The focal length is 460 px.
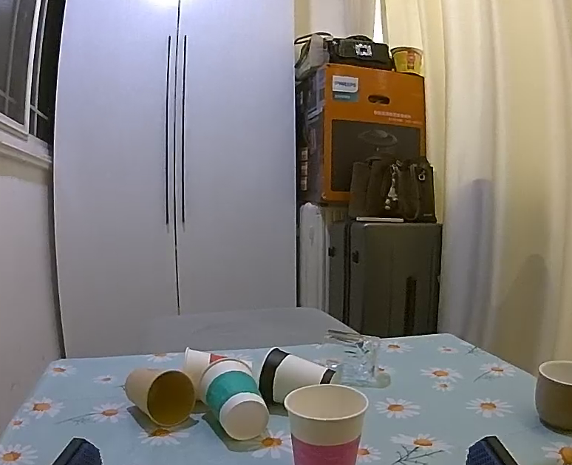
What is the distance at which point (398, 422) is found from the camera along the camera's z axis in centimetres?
51.4

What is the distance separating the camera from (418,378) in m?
0.66

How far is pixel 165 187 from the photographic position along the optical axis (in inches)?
70.62

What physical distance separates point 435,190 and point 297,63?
803 millimetres

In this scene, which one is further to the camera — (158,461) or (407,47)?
(407,47)

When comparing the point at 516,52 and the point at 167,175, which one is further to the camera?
the point at 167,175

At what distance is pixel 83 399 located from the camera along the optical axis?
0.57 m

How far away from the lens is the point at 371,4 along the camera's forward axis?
203.9 centimetres

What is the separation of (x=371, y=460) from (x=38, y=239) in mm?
1564

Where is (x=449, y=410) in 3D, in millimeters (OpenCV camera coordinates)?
(217, 227, 539)

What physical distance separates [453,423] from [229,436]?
277mm

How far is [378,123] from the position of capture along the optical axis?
1.68 meters

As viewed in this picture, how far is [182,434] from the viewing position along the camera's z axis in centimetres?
48.7

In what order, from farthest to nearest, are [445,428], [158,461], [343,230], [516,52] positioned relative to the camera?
[343,230] > [516,52] > [445,428] > [158,461]

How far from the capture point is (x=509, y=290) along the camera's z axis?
1237 millimetres

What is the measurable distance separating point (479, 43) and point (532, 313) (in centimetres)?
88.3

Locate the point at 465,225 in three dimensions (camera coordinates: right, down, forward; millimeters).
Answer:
(579, -39, 1408)

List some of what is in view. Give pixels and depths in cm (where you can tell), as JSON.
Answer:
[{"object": "clear glass", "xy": [353, 360]}, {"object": "black-banded cup", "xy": [292, 372], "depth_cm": 55.6}, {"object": "white wardrobe", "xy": [176, 117], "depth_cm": 178.9}, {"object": "teal-banded cup", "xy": [234, 398], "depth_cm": 47.6}, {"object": "tan cup", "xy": [159, 395], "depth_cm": 50.9}, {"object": "brown mug", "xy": [570, 395], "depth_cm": 44.2}]
